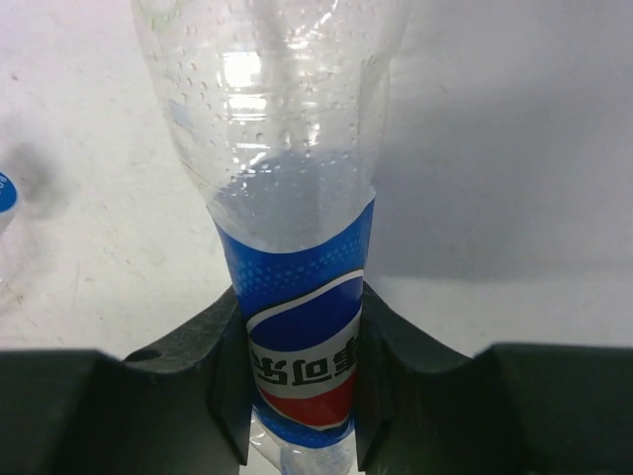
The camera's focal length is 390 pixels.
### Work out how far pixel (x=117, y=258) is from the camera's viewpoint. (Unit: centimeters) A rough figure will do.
Estimated at 19cm.

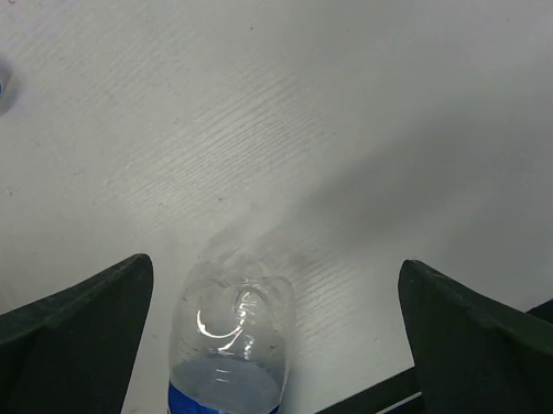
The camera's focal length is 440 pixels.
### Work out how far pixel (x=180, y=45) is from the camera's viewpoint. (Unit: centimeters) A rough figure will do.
Estimated at 24cm.

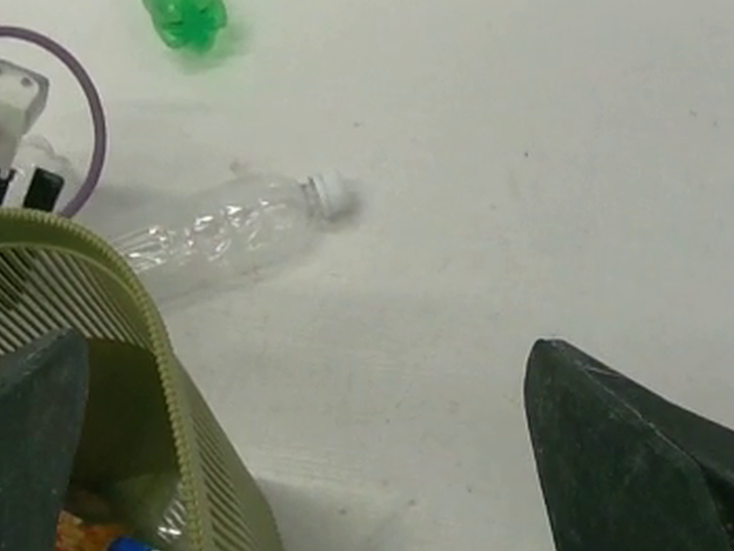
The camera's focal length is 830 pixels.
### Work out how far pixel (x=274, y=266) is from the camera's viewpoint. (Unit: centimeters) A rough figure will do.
Estimated at 62cm.

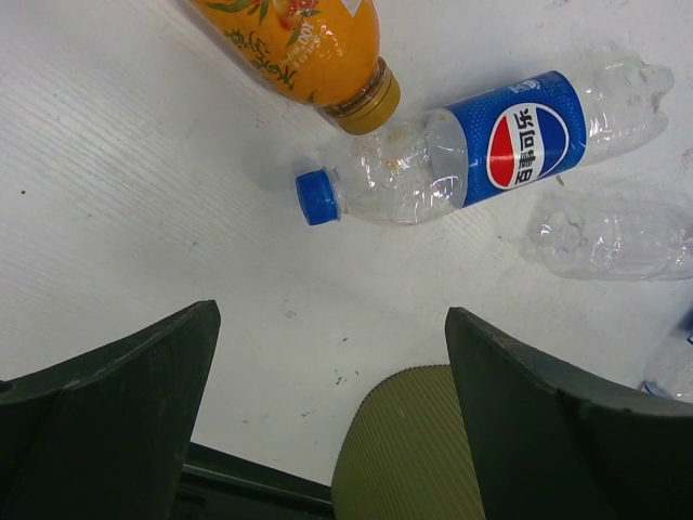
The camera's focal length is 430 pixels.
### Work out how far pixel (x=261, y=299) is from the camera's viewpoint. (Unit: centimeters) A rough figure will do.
Estimated at 30cm.

